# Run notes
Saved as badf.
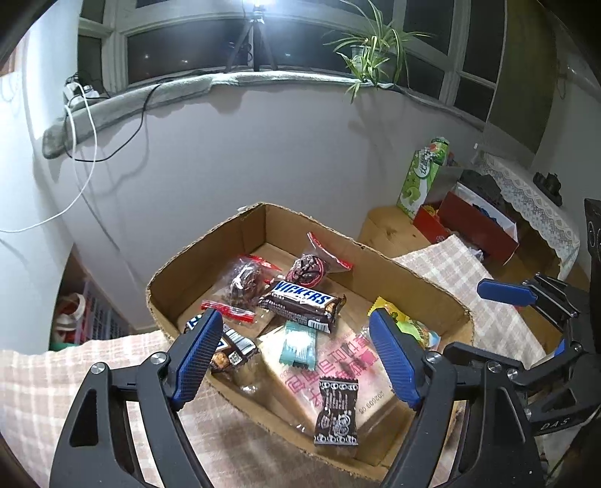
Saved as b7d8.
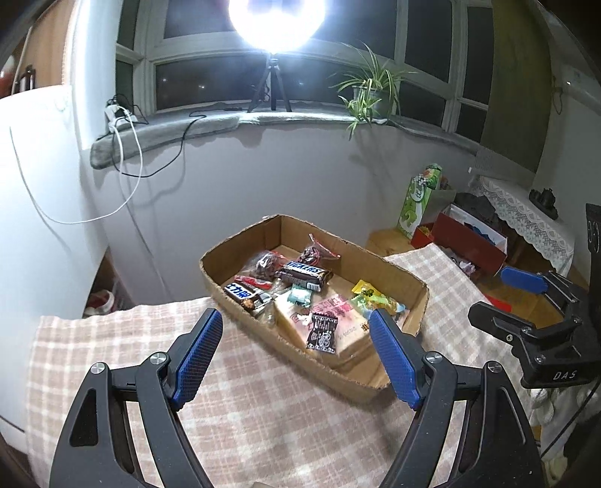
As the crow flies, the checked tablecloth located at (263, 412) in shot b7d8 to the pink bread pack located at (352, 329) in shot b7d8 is 13 centimeters.
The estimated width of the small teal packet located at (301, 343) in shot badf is 2 centimeters.
